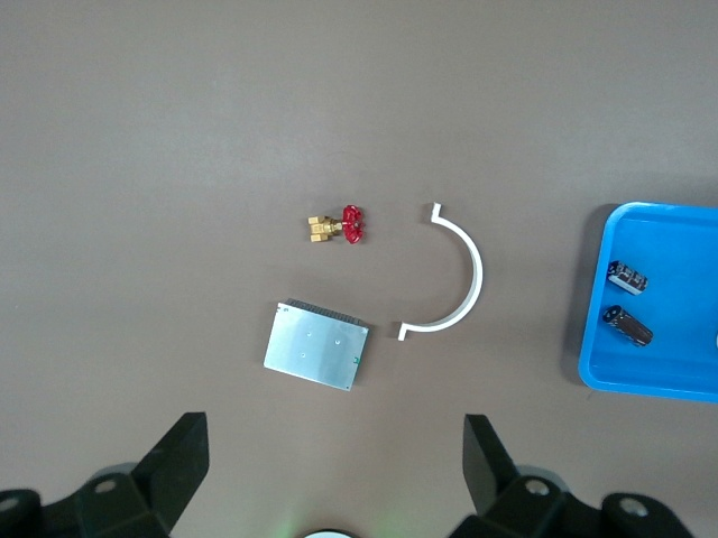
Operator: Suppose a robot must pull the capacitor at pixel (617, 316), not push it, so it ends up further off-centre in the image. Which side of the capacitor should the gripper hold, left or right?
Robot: right
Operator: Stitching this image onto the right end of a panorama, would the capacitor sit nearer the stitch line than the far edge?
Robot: no
